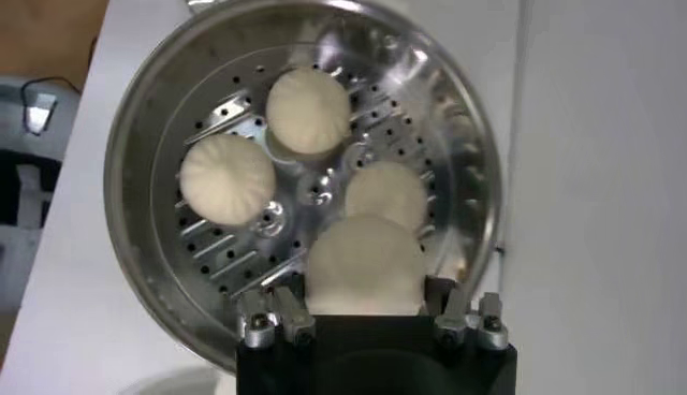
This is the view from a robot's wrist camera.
What depth does the camera see the surface at column 396, row 94 at? (Unit: cm) Reply in plain English. Answer: Maybe 35.4 cm.
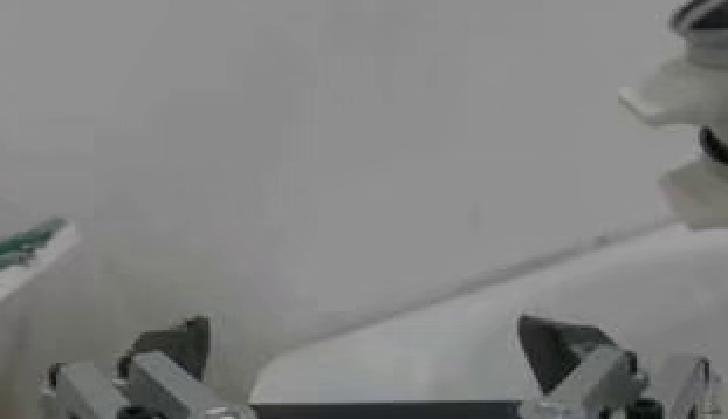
What depth does the camera see the surface at column 87, row 314 at? (Unit: cm) Reply in plain English. Answer: Maybe 80.6 cm.
